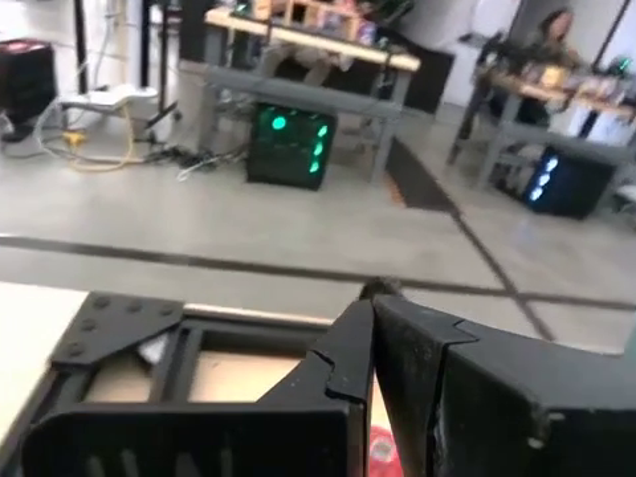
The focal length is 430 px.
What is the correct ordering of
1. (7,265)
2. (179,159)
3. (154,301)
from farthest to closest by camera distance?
(179,159)
(7,265)
(154,301)

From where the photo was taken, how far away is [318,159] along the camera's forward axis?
2497 millimetres

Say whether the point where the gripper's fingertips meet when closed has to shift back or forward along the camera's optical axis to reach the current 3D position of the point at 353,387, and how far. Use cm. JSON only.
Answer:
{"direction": "back", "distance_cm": 4.6}

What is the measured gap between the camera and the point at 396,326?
8.3 centimetres

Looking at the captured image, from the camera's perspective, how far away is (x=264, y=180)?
252.4 centimetres

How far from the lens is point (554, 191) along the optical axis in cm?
275.4

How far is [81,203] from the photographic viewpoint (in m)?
2.021

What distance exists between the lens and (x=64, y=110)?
2.673 meters

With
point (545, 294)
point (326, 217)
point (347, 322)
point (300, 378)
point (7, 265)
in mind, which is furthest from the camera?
point (326, 217)

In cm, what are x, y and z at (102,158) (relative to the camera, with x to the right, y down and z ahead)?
(-122.2, -45.5, 246.9)

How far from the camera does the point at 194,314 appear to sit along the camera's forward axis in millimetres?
292

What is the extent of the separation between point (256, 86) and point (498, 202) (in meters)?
1.778

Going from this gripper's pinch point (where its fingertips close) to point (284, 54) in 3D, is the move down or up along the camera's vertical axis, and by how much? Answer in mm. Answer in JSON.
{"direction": "up", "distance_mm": 997}

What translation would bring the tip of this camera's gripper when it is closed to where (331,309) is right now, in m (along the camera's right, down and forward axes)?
(0.041, 0.256, 1.559)

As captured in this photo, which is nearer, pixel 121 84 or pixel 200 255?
pixel 200 255

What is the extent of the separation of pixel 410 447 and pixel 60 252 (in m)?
1.907

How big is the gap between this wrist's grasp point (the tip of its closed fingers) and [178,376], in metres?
0.178

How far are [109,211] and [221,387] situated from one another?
6.480 ft

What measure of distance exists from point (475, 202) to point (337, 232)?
46.09 inches

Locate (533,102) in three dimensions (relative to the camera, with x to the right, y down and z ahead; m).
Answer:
(1.399, -0.882, 2.740)

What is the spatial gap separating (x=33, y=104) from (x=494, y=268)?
2682 mm

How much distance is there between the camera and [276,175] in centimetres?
251.3

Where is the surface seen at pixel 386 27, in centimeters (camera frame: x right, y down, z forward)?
(36.0, -111.3, 225.3)

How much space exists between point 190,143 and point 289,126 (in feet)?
2.527

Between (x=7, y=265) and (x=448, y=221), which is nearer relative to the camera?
(x=7, y=265)

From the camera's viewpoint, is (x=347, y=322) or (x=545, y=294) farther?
(x=545, y=294)

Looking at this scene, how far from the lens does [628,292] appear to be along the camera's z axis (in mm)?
2171
